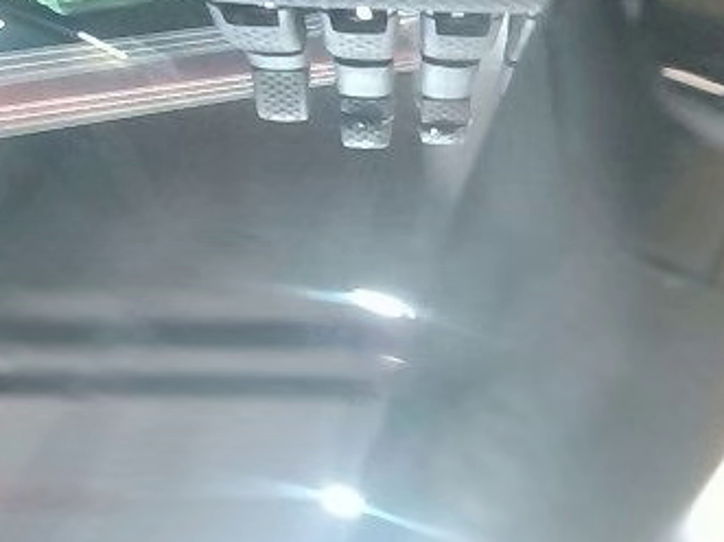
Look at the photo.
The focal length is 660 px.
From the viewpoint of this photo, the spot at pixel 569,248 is 0.071 m away.
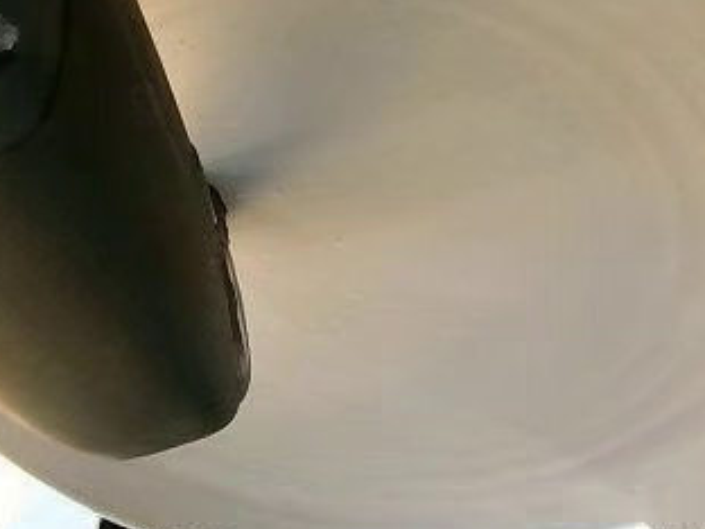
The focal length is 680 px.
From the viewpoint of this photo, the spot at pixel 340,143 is 0.111 m away.
